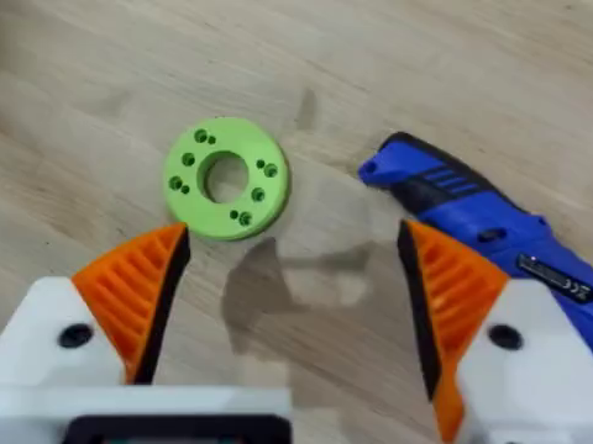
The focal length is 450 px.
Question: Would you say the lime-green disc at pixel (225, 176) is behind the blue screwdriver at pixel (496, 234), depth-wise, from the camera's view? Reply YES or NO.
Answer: YES

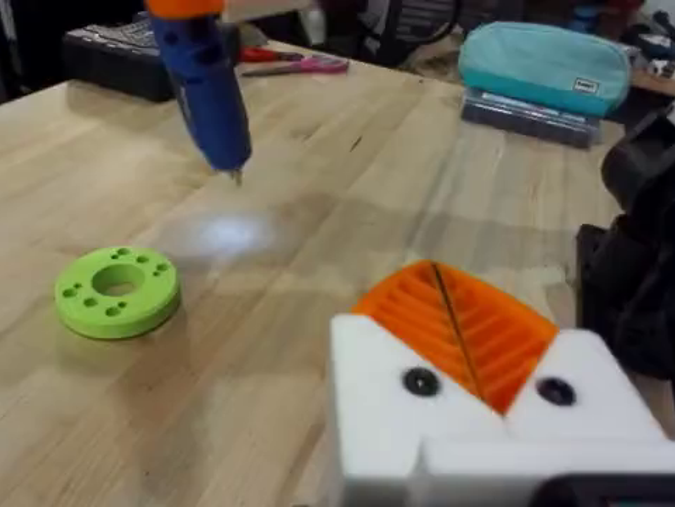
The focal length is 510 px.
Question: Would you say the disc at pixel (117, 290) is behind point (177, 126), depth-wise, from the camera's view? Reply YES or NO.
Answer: NO

